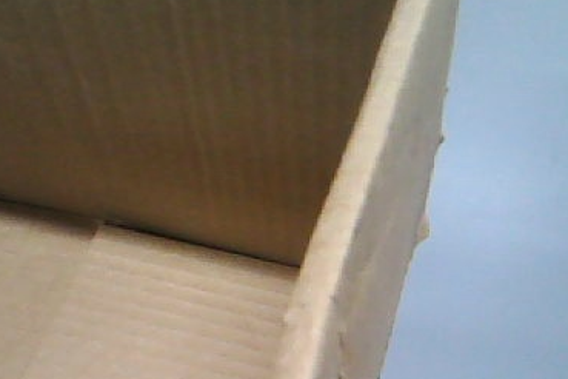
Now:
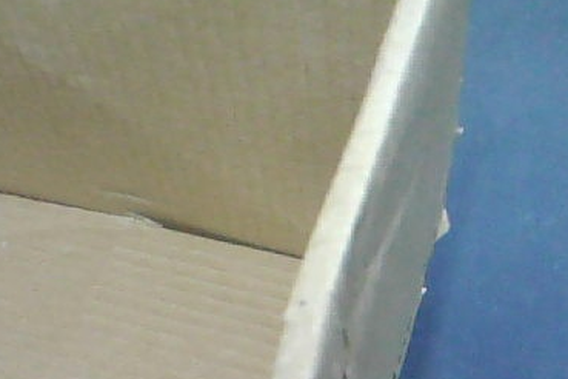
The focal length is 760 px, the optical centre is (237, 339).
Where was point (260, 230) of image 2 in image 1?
[238, 232]
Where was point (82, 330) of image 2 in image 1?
[53, 336]
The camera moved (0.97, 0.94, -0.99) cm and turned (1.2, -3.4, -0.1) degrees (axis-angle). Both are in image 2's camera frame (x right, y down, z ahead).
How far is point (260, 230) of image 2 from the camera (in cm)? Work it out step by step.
Same point in image 1: (238, 232)
Lens distortion: small
With the camera's turn undone = (238, 232) rotated by (-1.2, 3.4, 0.1) degrees = (283, 248)
Parallax in x = 283 - 260 = 23 px
Pixels from centre = 283 - 237 = 46 px
Depth = (focal length * move right - pixels from centre * move ahead) / parallax = (760 * 0.97 - 46 * (-0.99)) / 23 = (737.2 - (-45.54)) / 23 = 782.74 / 23 = 34.0 cm
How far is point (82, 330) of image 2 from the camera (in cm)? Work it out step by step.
Same point in image 1: (53, 336)
Lens distortion: small
With the camera's turn undone = (53, 336) rotated by (-1.2, 3.4, 0.1) degrees = (100, 352)
Parallax in y = 352 - 330 = 22 px
Pixels from centre = 352 - 339 = 13 px
Depth = (focal length * move down - pixels from centre * move ahead) / parallax = (760 * 0.94 - 13 * (-0.99)) / 22 = (714.4 - (-12.87)) / 22 = 727.27 / 22 = 33.1 cm
